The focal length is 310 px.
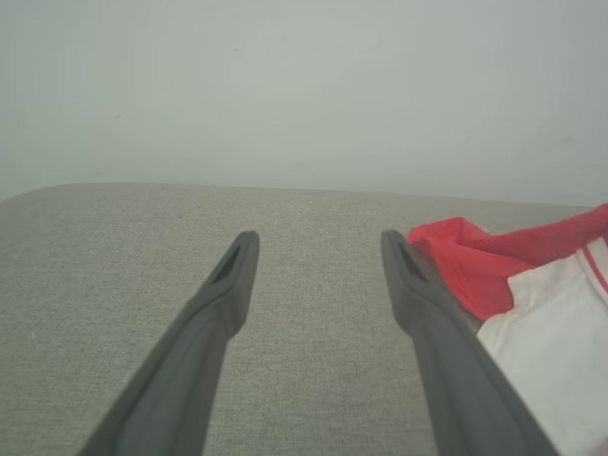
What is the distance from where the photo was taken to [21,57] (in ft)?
1.649

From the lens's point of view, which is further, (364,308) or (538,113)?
(538,113)

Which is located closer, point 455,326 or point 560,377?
point 455,326

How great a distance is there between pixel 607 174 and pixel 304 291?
76.6 cm

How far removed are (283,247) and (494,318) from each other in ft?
0.647

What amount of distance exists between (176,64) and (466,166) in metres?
0.563

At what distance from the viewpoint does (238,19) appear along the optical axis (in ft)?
1.542

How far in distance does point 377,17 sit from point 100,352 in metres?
0.545

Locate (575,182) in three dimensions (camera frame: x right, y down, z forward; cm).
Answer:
(59.5, -10.0, 61.4)

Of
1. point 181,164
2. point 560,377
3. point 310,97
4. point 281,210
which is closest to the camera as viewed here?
point 560,377

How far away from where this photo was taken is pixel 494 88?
51.6 cm

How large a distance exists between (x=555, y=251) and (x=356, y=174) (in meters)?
0.420

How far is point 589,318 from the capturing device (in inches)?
7.59

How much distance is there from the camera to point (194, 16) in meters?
0.469

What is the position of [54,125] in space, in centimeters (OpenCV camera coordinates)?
(-44.3, -18.3, 56.4)

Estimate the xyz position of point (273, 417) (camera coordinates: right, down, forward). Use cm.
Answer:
(-1.8, 11.2, 18.7)

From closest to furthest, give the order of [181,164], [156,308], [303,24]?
[156,308] < [303,24] < [181,164]

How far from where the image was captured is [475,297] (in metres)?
0.246

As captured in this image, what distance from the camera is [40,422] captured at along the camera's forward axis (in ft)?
0.596

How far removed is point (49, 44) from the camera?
1.615ft

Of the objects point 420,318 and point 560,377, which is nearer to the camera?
point 420,318

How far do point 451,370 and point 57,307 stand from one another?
0.290 metres

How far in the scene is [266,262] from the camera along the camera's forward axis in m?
0.297
